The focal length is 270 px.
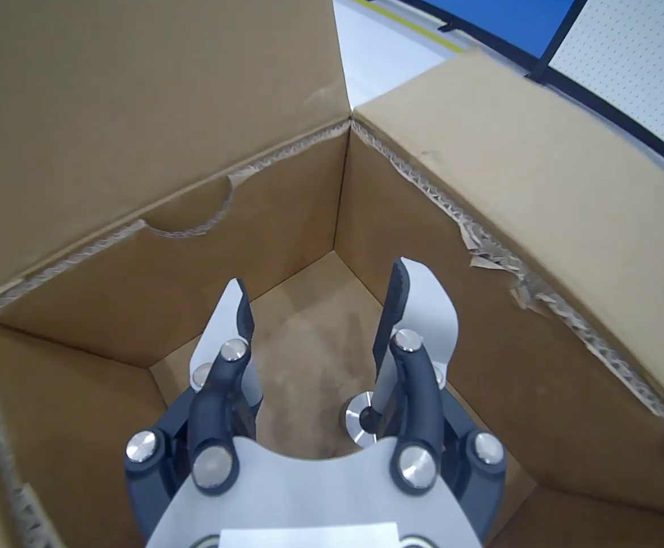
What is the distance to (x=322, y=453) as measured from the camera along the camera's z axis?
0.228 meters

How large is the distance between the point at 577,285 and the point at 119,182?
0.751 feet

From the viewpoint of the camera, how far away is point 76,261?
130mm

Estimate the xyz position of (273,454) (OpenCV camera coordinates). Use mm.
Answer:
(-13, 41, 62)

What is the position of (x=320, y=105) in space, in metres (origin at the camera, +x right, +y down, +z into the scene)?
(-0.007, -0.102, 0.162)

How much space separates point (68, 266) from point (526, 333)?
24.4 cm

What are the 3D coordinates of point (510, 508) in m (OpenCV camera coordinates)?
(0.147, 0.194, 0.219)

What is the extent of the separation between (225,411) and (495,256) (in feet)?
0.475

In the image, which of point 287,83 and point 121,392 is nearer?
point 287,83

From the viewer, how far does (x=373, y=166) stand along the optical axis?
183mm

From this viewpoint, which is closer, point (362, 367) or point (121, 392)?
point (121, 392)

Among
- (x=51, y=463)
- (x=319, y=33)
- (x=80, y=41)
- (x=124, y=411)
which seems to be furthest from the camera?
(x=124, y=411)

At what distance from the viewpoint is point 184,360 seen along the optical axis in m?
0.250

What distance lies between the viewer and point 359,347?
0.266 meters

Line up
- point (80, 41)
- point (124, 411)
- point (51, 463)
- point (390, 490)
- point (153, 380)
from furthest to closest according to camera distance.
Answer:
point (153, 380) > point (124, 411) > point (51, 463) > point (80, 41) > point (390, 490)

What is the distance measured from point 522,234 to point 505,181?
1.41 inches

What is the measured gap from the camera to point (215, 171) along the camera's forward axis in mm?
149

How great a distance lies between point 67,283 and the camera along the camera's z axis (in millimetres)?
134

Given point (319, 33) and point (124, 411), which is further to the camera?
point (124, 411)

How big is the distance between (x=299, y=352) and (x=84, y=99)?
22.7 centimetres

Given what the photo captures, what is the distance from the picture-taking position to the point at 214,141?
139 mm

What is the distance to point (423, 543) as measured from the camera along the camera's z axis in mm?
53

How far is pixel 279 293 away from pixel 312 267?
45 mm
